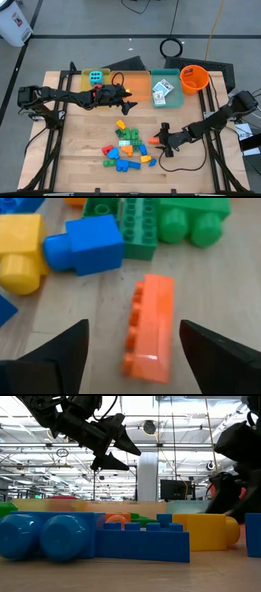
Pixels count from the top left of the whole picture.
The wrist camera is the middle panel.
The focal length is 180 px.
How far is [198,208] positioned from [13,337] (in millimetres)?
183

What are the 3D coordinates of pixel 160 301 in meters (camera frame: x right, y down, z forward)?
(0.019, 0.003, 0.118)

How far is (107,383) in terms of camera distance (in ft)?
0.373

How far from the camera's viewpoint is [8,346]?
115 millimetres

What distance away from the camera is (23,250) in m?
0.117

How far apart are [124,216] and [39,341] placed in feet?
0.407

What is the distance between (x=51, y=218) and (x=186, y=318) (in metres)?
0.160

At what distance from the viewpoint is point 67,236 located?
0.421ft

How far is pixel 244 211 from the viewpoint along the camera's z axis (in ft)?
0.695

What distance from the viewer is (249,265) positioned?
0.575 ft

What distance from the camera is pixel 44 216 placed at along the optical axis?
17.3 cm

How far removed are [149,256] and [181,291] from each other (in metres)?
0.042

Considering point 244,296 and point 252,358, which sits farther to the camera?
point 244,296

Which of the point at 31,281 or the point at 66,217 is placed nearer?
the point at 31,281

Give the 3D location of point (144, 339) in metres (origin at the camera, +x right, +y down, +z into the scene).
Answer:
(0.008, 0.026, 0.105)

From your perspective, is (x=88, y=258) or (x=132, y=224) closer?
(x=88, y=258)

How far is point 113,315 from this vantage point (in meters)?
0.135
